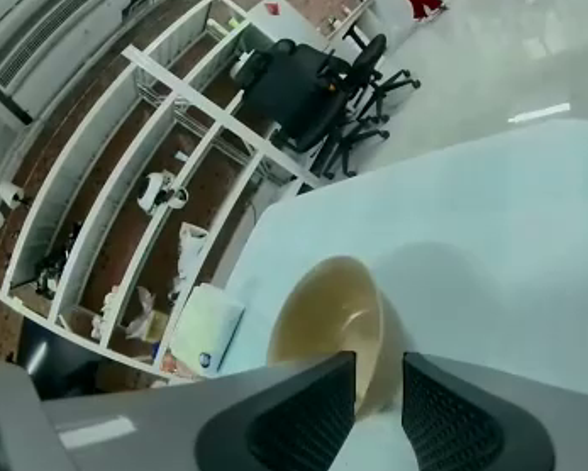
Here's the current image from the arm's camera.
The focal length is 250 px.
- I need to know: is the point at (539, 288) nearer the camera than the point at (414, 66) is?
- yep
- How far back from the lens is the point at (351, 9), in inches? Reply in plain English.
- The camera is 127 inches from the point at (351, 9).
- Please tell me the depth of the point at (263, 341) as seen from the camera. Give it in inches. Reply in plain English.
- It's roughly 13 inches from the lens.
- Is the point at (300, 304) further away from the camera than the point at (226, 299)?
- nope
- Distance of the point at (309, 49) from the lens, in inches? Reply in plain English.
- Close to 80 inches.
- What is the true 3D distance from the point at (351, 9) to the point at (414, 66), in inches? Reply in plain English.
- I'd say 95 inches.
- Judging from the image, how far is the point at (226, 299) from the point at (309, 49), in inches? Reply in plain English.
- My estimate is 94 inches.
